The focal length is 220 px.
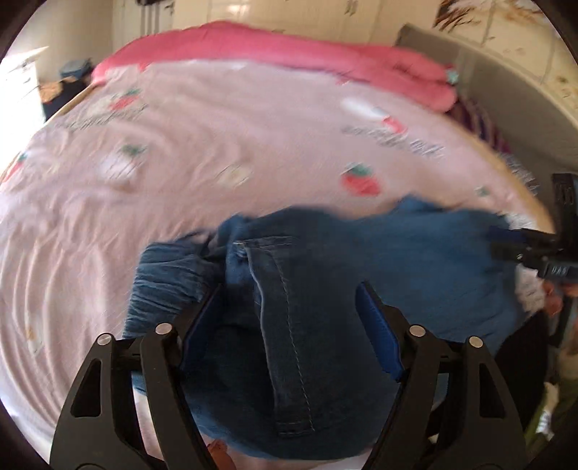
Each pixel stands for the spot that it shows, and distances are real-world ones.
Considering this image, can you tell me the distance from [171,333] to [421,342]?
0.292 ft

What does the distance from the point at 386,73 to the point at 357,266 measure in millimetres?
832

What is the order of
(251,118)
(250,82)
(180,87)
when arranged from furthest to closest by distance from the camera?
(250,82)
(180,87)
(251,118)

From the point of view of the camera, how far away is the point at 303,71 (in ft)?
1.740

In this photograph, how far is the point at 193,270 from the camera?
10.6cm

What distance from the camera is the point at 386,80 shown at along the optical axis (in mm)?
617

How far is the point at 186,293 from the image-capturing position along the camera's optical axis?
99 mm

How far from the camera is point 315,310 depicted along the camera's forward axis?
0.360ft

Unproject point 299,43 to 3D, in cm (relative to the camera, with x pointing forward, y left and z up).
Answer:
(52.4, -3.5, 59.7)

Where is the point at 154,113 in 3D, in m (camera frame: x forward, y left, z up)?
(0.286, 0.225, 0.196)

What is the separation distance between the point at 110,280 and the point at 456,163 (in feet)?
1.917

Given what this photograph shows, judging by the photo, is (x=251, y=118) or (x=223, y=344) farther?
(x=251, y=118)

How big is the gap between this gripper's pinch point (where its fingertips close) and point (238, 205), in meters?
0.102

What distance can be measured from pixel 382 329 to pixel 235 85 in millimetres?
494

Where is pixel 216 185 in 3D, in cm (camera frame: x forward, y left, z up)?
(21.4, 7.3, 4.6)

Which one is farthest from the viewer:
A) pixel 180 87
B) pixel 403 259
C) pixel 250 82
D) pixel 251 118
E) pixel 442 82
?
pixel 442 82

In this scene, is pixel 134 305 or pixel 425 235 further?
pixel 425 235

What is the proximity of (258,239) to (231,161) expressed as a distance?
152 mm

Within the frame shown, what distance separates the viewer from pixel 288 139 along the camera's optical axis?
0.939 feet

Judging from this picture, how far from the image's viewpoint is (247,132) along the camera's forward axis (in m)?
0.281

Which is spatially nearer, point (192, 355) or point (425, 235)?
point (192, 355)

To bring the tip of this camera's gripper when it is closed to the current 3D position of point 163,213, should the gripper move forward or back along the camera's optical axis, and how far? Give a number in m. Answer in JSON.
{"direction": "forward", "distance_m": 0.048}

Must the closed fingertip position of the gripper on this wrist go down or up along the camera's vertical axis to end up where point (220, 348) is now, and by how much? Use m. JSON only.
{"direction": "down", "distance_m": 0.024}

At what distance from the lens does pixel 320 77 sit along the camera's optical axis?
51.3 centimetres

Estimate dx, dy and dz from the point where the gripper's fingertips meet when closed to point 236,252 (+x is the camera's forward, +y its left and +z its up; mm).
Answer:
(-15, 28, 23)

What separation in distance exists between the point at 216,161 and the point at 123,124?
0.691ft

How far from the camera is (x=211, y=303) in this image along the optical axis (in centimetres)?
9.1
